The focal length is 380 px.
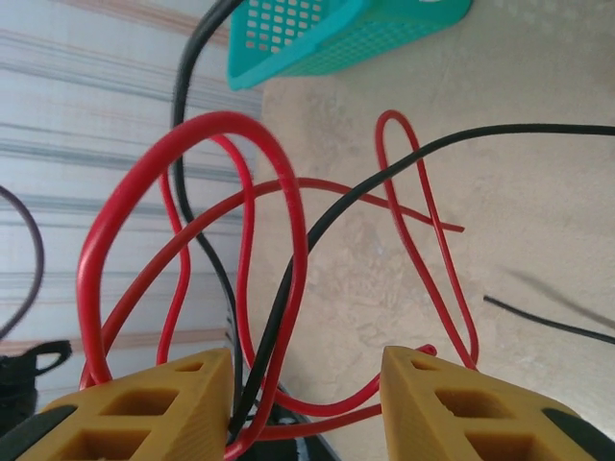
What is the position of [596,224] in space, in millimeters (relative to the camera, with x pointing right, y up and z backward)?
(145, 2, -187)

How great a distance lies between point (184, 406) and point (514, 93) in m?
0.25

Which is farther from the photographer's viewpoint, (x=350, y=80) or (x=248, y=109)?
(x=248, y=109)

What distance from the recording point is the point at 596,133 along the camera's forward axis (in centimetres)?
18.6

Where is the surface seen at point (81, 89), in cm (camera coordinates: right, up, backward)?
(-32.5, 20.1, -54.4)

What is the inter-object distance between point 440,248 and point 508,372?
9.0 centimetres

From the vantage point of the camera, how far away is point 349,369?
365mm

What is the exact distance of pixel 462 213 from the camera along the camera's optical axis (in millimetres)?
258

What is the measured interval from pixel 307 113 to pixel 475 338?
0.32 m

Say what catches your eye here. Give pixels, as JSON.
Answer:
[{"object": "black cable", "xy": [284, 288]}]

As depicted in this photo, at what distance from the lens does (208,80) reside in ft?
2.04

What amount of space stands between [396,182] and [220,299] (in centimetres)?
48.0

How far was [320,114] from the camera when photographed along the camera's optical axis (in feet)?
1.43

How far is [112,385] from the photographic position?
72 millimetres

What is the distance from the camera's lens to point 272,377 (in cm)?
9.2

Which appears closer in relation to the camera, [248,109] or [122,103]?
[122,103]

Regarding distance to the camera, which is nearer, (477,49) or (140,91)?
(477,49)

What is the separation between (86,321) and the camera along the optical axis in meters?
0.07
